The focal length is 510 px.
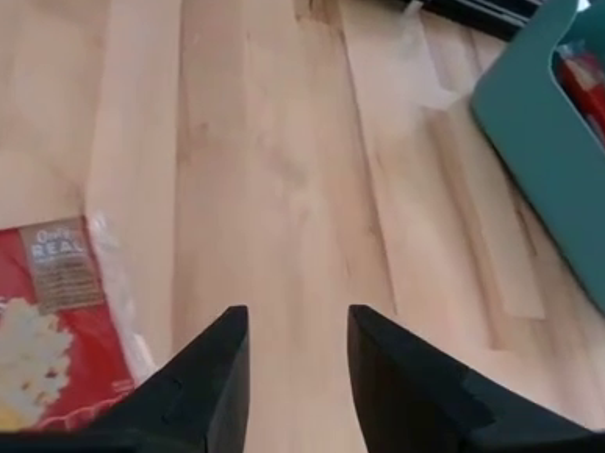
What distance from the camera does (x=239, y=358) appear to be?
0.081m

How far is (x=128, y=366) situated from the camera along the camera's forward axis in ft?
0.702

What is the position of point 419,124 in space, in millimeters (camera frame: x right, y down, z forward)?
(91, -81, 412)

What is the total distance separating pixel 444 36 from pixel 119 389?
0.437m

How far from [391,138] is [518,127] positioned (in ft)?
0.343

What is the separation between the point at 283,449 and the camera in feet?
0.784

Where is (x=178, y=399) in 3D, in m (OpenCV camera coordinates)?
(-0.016, 0.022, 0.063)

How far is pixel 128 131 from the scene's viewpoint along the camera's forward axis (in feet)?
0.916

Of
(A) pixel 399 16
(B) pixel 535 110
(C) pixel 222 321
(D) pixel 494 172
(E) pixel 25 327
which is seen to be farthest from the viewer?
(A) pixel 399 16

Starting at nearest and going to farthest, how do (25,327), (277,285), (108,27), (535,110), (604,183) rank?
(25,327)
(277,285)
(108,27)
(604,183)
(535,110)

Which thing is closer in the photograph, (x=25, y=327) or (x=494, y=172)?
(x=25, y=327)

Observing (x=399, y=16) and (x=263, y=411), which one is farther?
(x=399, y=16)

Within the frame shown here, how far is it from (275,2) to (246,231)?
0.212 meters

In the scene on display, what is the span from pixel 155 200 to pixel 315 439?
0.485ft

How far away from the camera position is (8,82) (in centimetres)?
25.7

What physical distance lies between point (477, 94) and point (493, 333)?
20.8 cm

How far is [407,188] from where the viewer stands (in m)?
0.369

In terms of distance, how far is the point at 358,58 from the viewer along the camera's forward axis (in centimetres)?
41.5

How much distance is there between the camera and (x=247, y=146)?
0.316m

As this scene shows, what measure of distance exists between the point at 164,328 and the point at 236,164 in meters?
0.113

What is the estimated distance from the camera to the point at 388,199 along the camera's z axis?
354 mm

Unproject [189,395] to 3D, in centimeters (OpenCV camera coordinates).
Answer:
(-1.5, 2.2, 6.5)

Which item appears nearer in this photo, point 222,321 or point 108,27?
point 222,321
